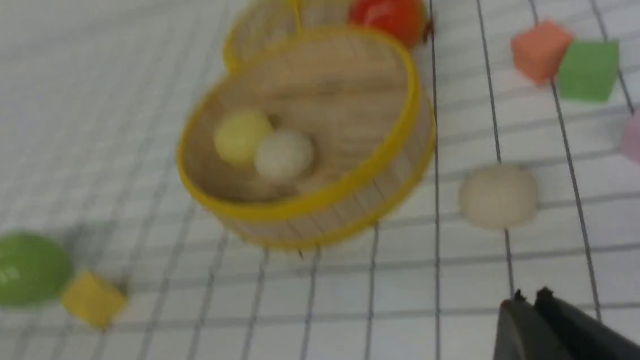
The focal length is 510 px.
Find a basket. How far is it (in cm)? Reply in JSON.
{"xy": [333, 85], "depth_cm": 48.7}
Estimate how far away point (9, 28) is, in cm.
94.5
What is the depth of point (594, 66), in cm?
36.8
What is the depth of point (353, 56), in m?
0.487
